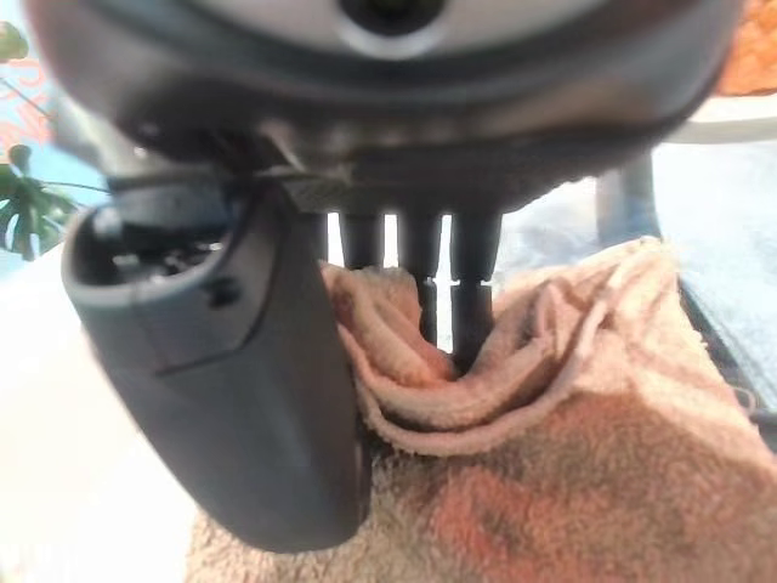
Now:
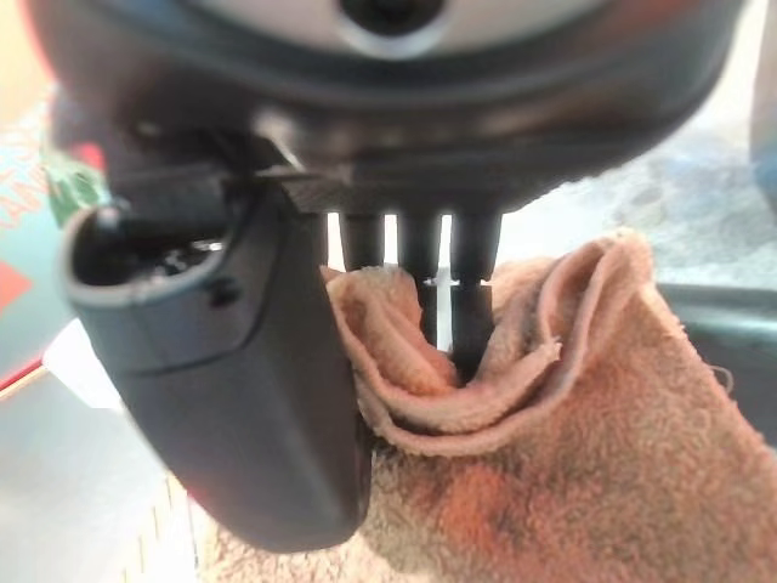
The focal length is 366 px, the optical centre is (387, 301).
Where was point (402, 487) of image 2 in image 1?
moved
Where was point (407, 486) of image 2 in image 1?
moved
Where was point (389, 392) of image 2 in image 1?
moved
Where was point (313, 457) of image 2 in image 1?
moved
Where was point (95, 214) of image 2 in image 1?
on the gripper
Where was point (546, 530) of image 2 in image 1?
moved
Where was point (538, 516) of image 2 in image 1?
moved
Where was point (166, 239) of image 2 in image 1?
on the gripper
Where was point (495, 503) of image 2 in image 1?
moved
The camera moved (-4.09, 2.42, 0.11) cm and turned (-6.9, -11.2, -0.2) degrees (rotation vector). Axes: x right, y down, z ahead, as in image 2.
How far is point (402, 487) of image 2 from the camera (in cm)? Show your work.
Match in image 1: it moved, so can't triangulate
Depth ≈ 8.0 cm
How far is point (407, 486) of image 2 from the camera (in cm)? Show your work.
Match in image 1: it moved, so can't triangulate
Depth ≈ 7.9 cm
